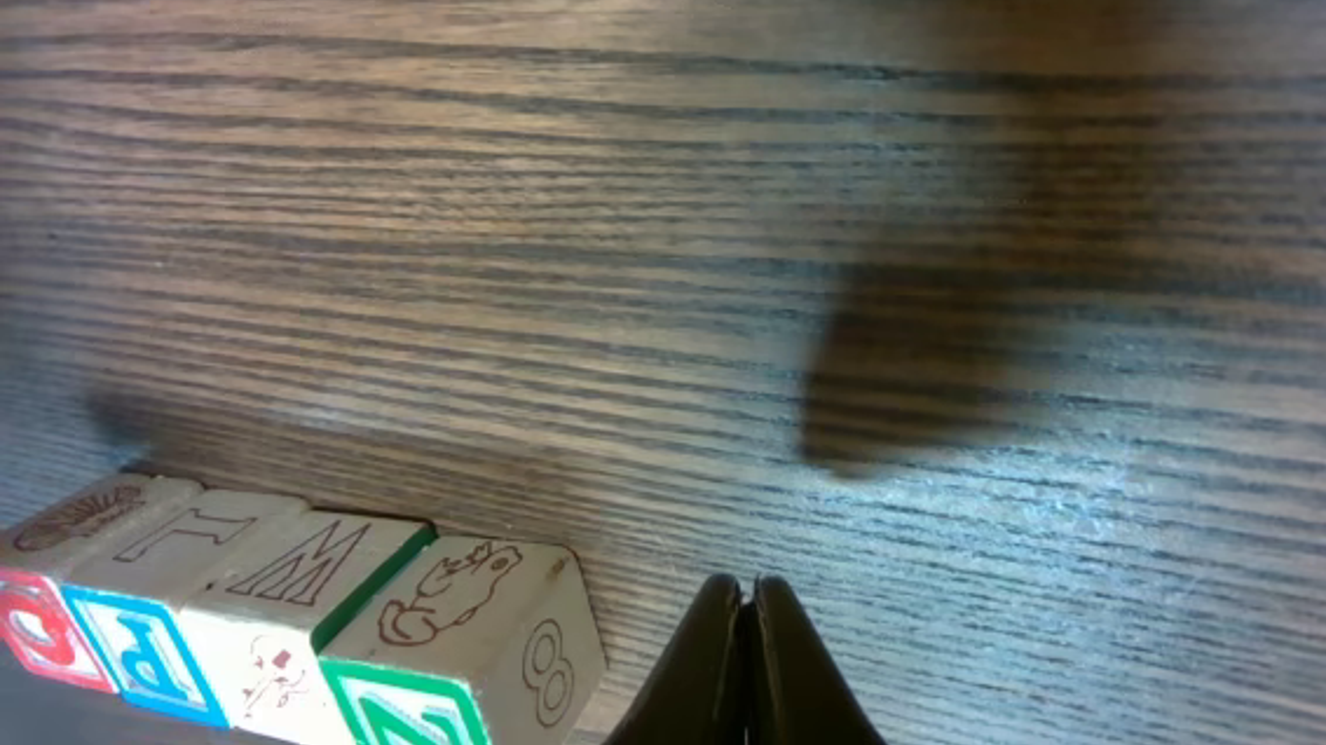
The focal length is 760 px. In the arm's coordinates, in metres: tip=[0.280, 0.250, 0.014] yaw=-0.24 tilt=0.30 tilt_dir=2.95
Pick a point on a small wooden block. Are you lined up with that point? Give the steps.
Small wooden block: pixel (465, 659)
Spot straight below the gripper: (787, 508)
Gap right in the image ~ -0.042 m
Gap up in the image ~ -0.018 m
Image right, in the arm's axes = (cos(yaw), sin(yaw)) = (cos(-0.24), sin(-0.24)) = (0.971, -0.238)
Image up, in the arm's axes = (-sin(yaw), cos(yaw)) = (0.238, 0.971)
Move = gap right * image right + gap up * image up = -0.042 * (0.971, -0.238) + (-0.018) * (0.238, 0.971) = (-0.045, -0.007) m
New position = tip + move = (0.280, 0.250) + (-0.045, -0.007) = (0.235, 0.243) m
Distance to move = sqrt((-0.045)**2 + (-0.007)**2) = 0.046 m
Lined up (within 0.02 m)? 0.046 >= 0.02, so no
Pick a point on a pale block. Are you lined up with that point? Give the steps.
Pale block: pixel (127, 589)
Spot straight below the gripper: (787, 508)
Gap right in the image ~ -0.110 m
Gap up in the image ~ -0.024 m
Image right, in the arm's axes = (cos(yaw), sin(yaw)) = (cos(-0.24), sin(-0.24)) = (0.971, -0.238)
Image up, in the arm's axes = (-sin(yaw), cos(yaw)) = (0.238, 0.971)
Move = gap right * image right + gap up * image up = -0.110 * (0.971, -0.238) + (-0.024) * (0.238, 0.971) = (-0.113, 0.003) m
New position = tip + move = (0.280, 0.250) + (-0.113, 0.003) = (0.167, 0.253) m
Distance to move = sqrt((-0.113)**2 + 0.003**2) = 0.113 m
Lined up (within 0.02 m)? 0.113 >= 0.02, so no
